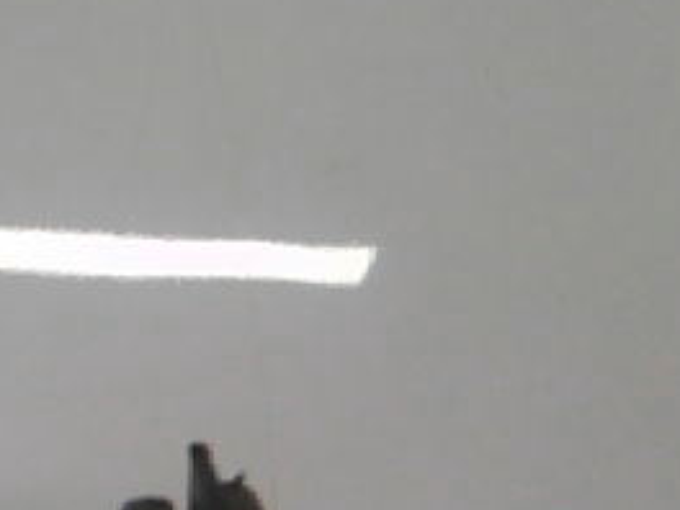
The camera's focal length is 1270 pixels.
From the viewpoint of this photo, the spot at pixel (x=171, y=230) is 36.4 cm away.
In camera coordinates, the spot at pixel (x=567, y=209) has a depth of 38.7 cm.
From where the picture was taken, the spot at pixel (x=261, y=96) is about 37.1 cm away.
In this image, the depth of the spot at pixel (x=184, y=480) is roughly 36.0 cm.
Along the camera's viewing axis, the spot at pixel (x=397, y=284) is 37.6 cm out.
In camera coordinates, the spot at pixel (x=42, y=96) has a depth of 35.9 cm.
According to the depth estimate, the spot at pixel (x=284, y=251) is 37.0 cm from the camera.
